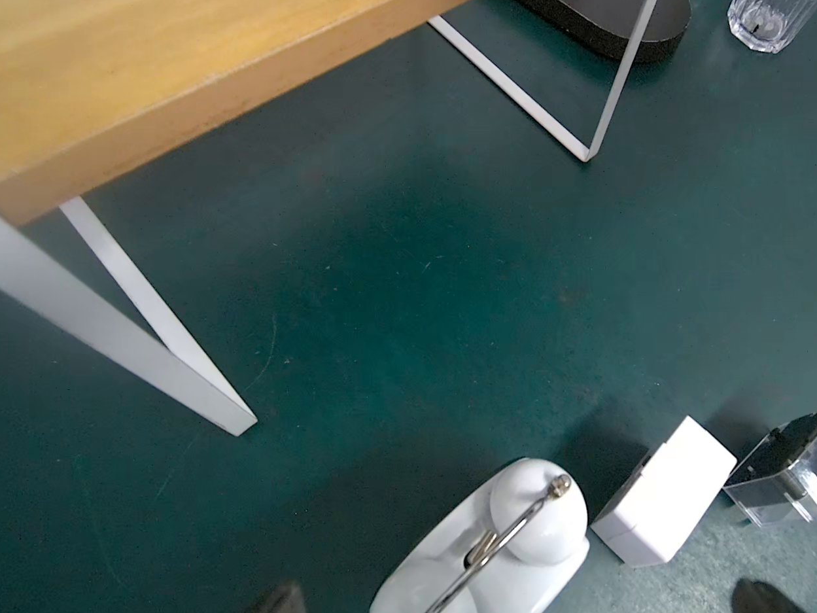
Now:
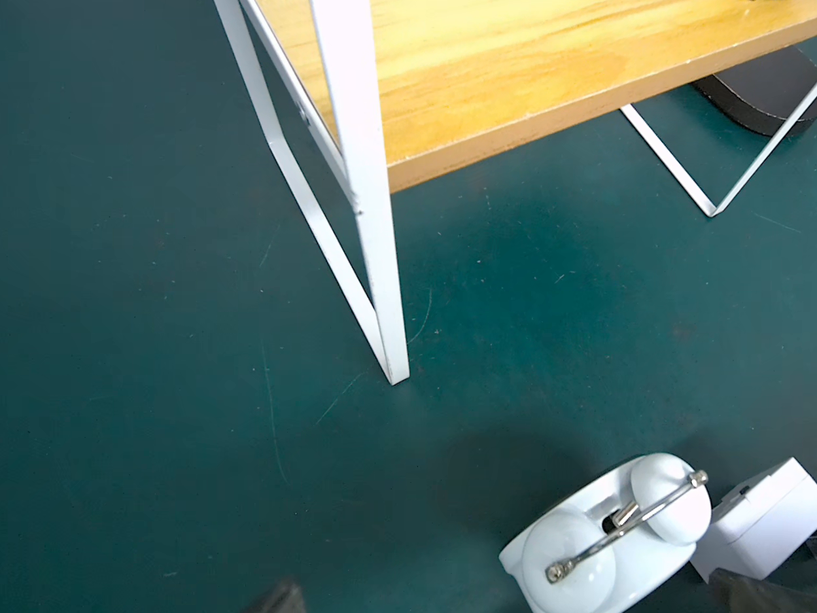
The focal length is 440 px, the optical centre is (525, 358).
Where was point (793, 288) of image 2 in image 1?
[682, 223]
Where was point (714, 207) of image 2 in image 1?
[588, 151]
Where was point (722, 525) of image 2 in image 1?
[619, 512]
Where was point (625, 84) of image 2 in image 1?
[360, 15]
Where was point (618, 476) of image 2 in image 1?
[476, 502]
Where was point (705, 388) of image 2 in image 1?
[603, 353]
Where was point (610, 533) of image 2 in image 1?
[466, 575]
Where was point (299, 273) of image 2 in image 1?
hidden
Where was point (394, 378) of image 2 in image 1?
[237, 429]
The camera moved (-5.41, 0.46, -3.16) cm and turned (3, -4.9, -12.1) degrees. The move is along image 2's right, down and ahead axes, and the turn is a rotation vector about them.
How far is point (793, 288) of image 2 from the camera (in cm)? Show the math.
Match in image 1: (682, 223)
Lens distortion: small, but non-square pixels can throw off triangulation
Estimated depth: about 34.9 cm
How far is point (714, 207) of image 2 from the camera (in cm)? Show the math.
Match in image 1: (588, 151)
Lens distortion: small, but non-square pixels can throw off triangulation
Estimated depth: about 36.6 cm
